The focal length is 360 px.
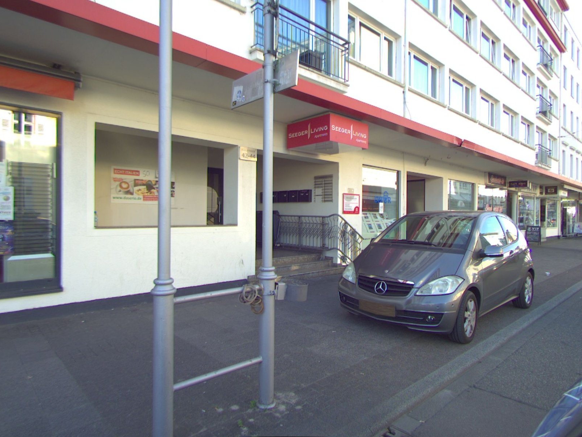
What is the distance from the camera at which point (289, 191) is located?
1026 cm

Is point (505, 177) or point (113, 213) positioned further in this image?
point (505, 177)

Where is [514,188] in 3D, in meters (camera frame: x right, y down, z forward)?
(11.91, -1.53, 19.45)

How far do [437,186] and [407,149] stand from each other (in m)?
3.09

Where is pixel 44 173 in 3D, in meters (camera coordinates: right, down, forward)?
(-3.43, -0.60, 4.95)

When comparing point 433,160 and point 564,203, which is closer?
point 433,160

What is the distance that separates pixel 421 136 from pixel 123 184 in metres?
7.18

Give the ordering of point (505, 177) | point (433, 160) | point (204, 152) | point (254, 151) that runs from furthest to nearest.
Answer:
point (505, 177) > point (433, 160) > point (204, 152) > point (254, 151)

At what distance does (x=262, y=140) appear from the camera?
7.34m

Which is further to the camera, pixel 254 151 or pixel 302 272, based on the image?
pixel 302 272

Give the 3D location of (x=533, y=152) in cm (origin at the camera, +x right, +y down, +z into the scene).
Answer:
(1382, -364, 2076)

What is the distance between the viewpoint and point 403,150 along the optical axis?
36.3 feet

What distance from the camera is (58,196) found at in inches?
195

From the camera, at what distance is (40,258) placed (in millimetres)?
4914

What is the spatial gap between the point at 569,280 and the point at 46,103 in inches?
429

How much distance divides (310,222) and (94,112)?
5765mm

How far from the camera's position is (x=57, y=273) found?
4.99 metres

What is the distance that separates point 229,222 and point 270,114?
4.61 m

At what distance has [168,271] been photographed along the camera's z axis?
6020 mm

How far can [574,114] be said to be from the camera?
29023 mm

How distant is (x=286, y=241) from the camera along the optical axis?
405 inches

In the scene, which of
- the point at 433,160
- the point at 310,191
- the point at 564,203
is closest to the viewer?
the point at 310,191

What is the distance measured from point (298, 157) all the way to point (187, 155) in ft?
8.59
